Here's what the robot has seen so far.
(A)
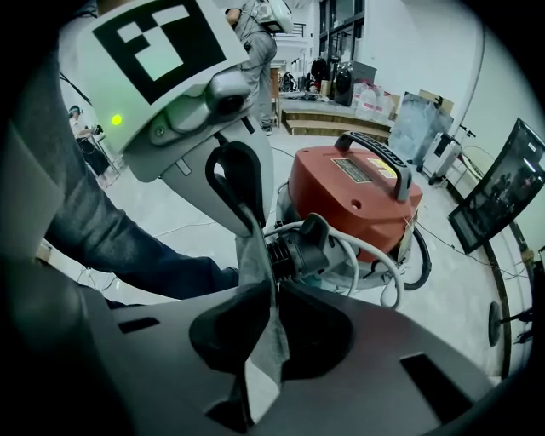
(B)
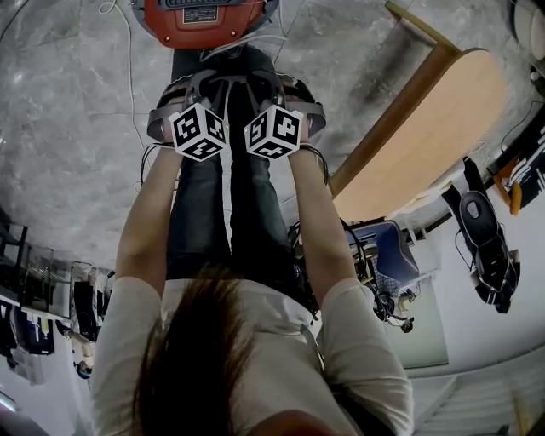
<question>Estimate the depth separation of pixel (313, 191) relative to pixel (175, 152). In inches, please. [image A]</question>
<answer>3.3 inches</answer>
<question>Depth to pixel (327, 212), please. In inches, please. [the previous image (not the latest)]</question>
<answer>5.5 inches</answer>
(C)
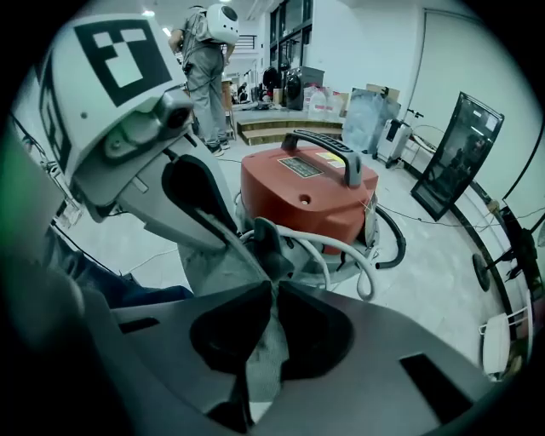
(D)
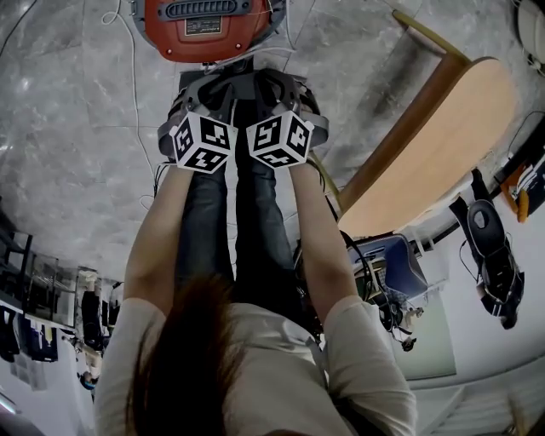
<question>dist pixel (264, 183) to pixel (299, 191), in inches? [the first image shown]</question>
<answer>2.8 inches</answer>
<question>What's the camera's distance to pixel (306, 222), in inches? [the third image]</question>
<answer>5.0 inches</answer>
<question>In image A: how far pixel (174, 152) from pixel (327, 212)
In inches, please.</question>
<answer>5.9 inches</answer>
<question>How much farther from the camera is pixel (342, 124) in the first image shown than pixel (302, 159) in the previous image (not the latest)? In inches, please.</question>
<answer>49.2 inches</answer>
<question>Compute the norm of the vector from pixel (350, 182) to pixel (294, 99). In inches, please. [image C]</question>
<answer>119.2 inches</answer>
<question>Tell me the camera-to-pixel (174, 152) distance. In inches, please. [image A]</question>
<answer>2.6 inches</answer>
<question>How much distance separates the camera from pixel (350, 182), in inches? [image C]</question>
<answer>5.6 inches</answer>
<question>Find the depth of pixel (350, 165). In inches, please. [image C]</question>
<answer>5.2 inches</answer>
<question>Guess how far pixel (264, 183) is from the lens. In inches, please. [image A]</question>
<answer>4.8 inches</answer>
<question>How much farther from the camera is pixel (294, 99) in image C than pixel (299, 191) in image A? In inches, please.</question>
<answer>72.6 inches</answer>
